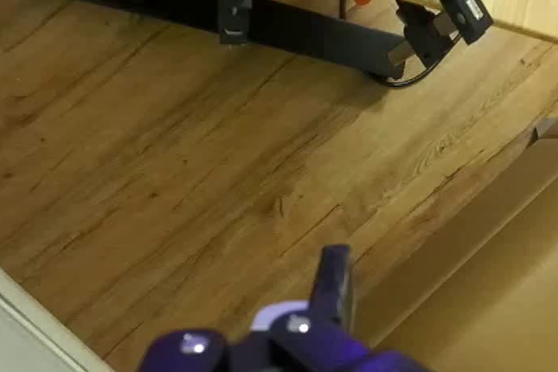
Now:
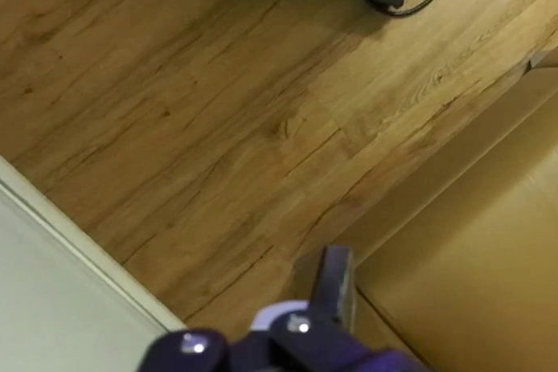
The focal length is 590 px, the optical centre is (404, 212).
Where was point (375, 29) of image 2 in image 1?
[374, 101]
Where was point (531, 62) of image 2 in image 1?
[538, 130]
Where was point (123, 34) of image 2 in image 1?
[109, 114]
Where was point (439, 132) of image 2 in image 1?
[442, 204]
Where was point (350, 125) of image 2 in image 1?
[349, 201]
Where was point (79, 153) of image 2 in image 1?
[60, 240]
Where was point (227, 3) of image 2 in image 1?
[219, 79]
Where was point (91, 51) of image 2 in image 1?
[75, 133]
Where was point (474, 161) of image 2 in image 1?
[482, 243]
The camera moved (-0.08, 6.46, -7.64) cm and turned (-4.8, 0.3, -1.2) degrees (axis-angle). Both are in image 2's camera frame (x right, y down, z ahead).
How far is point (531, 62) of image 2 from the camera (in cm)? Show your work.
Same point in image 1: (538, 130)
Lens distortion: small
With the camera's turn undone = (538, 130) rotated by (4.8, -0.3, 1.2) degrees = (539, 82)
Disparity in y = 82 - 62 = 20 px
Pixels from centre = 82 - 212 = -130 px
Depth = (focal length × move down - pixels from centre × move ahead) / disparity = (590 × 6.46 - (-130) × (-7.64)) / 20 = (3811.4 - 993.2) / 20 = 2818.2 / 20 = 140.9 cm
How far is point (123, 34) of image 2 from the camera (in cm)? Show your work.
Same point in image 1: (109, 114)
Lens distortion: small
With the camera's turn undone = (109, 114) rotated by (4.8, -0.3, 1.2) degrees = (102, 56)
Disparity in y = 56 - 34 = 22 px
Pixels from centre = 56 - 212 = -156 px
Depth = (focal length × move down - pixels from centre × move ahead) / disparity = (590 × 6.46 - (-156) × (-7.64)) / 22 = (3811.4 - 1191.84) / 22 = 2619.56 / 22 = 119.1 cm
